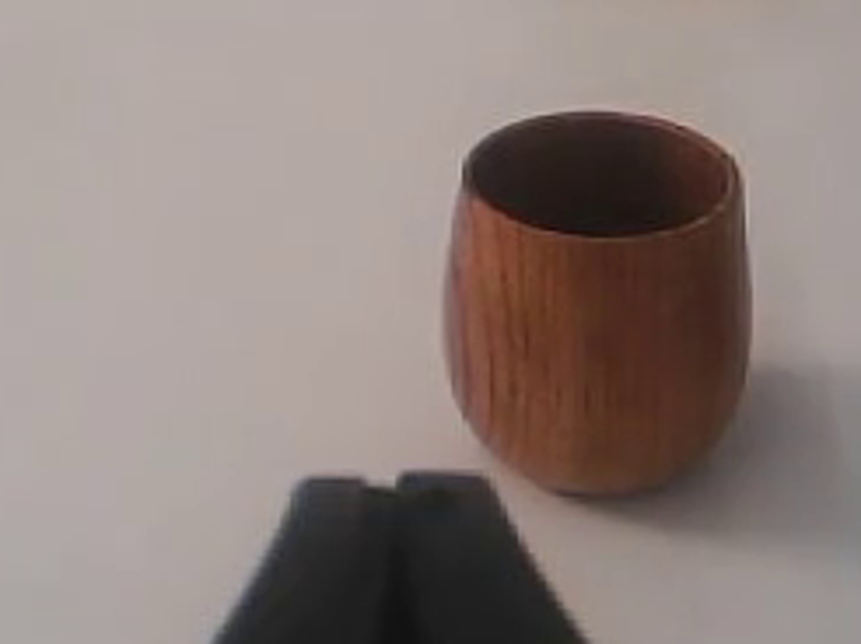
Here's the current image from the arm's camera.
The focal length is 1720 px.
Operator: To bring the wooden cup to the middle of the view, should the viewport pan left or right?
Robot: right
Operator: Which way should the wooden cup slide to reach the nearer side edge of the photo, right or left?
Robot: right
